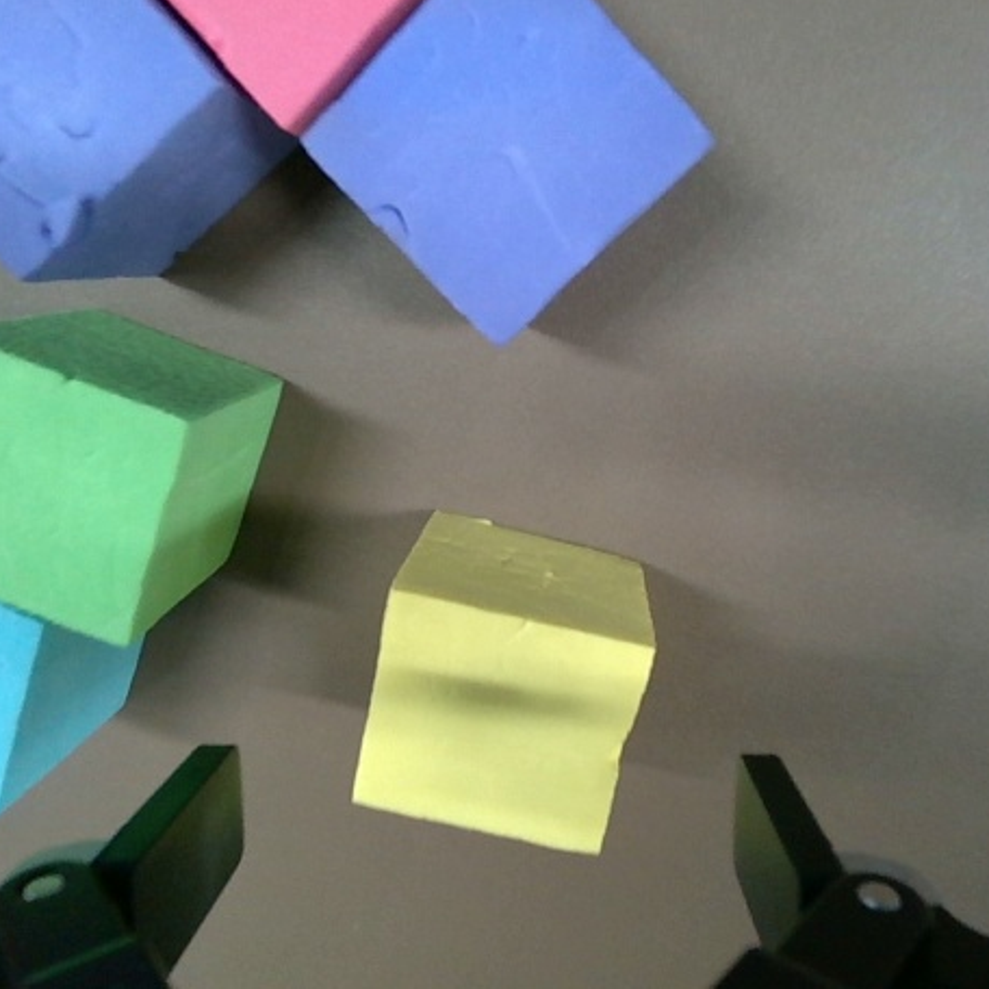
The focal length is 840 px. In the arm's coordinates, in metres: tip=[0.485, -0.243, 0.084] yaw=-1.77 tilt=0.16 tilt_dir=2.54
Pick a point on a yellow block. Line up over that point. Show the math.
Yellow block: at (508, 684)
Going straight down, the gripper lands at: (507, 708)
Error right in the image ~ 0.001 m
Error up in the image ~ 0.006 m
Image right, in the arm's axes = (cos(yaw), sin(yaw)) = (cos(-1.77), sin(-1.77)) = (-0.198, -0.980)
Image up, in the arm's axes = (-sin(yaw), cos(yaw)) = (0.980, -0.198)
Move = error right * image right + error up * image up = 0.001 * (-0.198, -0.980) + 0.006 * (0.980, -0.198) = (0.006, -0.002) m
Target = tip + move = (0.485, -0.243) + (0.006, -0.002) = (0.491, -0.245) m
Length of the move = sqrt(0.006**2 + (-0.002)**2) = 0.006 m
Lined up already (within 0.02 m)? 0.006 < 0.02, so yes
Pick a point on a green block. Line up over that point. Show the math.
Green block: at (83, 471)
Going straight down, the gripper lands at: (507, 708)
Error right in the image ~ -0.094 m
Error up in the image ~ 0.057 m
Image right, in the arm's axes = (cos(yaw), sin(yaw)) = (cos(-1.77), sin(-1.77)) = (-0.198, -0.980)
Image up, in the arm's axes = (-sin(yaw), cos(yaw)) = (0.980, -0.198)
Move = error right * image right + error up * image up = -0.094 * (-0.198, -0.980) + 0.057 * (0.980, -0.198) = (0.074, 0.081) m
Target = tip + move = (0.485, -0.243) + (0.074, 0.081) = (0.559, -0.162) m
Length of the move = sqrt(0.074**2 + 0.081**2) = 0.110 m
Lined up already (within 0.02 m)? 0.110 >= 0.02, so no
